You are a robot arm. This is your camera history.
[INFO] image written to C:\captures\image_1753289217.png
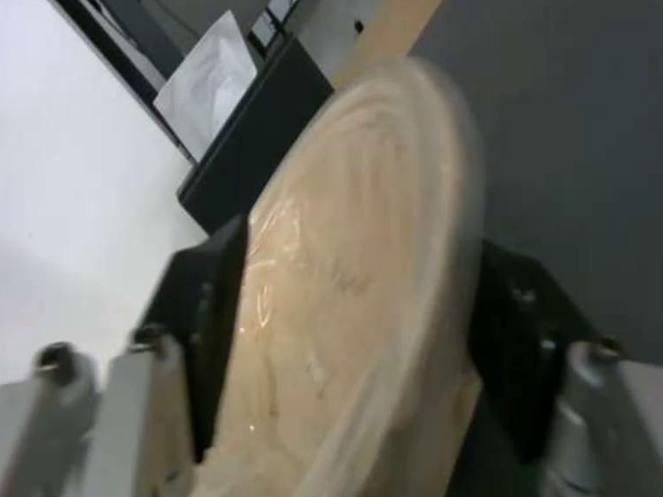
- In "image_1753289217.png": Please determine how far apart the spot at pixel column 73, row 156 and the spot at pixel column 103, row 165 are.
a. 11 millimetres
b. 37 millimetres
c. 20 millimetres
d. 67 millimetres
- b
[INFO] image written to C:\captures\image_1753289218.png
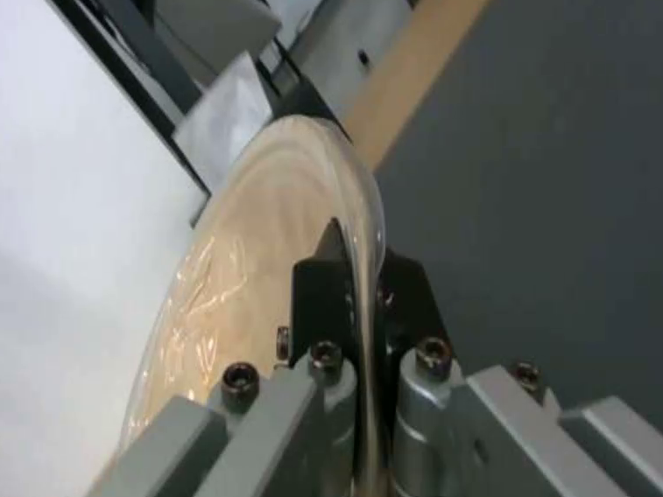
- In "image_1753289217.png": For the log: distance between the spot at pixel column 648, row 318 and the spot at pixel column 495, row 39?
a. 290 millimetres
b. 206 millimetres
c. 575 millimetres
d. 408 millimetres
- b
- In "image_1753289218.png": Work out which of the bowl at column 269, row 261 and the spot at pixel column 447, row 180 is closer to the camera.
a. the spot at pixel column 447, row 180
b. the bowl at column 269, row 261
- b
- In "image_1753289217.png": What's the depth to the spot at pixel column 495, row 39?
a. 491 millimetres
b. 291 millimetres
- b
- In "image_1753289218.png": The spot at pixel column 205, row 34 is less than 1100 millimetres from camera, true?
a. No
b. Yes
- a
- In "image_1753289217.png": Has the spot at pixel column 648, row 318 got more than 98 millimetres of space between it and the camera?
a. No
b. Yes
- b
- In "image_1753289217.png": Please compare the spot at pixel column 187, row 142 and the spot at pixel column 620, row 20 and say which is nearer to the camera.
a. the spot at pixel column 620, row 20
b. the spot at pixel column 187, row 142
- a
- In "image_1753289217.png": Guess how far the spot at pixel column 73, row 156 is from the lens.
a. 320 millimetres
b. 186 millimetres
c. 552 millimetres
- c
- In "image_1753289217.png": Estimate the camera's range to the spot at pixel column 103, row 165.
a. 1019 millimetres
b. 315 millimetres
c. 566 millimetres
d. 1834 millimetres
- c
